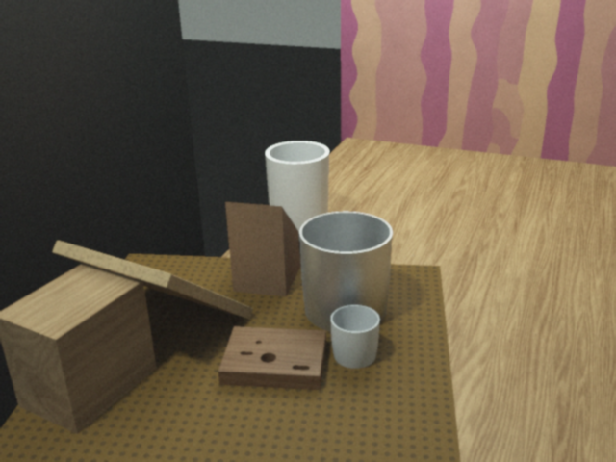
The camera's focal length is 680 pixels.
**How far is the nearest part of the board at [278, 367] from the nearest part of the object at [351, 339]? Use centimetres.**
0.7 cm

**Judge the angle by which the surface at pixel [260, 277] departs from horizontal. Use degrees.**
90 degrees

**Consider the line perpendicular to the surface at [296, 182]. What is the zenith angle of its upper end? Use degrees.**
89 degrees

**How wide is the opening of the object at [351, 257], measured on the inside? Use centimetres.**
9.4 cm

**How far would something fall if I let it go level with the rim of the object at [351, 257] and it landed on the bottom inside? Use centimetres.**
9.7 cm

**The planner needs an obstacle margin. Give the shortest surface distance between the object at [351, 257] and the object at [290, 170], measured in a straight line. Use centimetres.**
10.9 cm

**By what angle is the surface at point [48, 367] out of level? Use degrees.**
90 degrees

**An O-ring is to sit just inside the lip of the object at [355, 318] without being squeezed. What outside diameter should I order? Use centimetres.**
4.5 cm

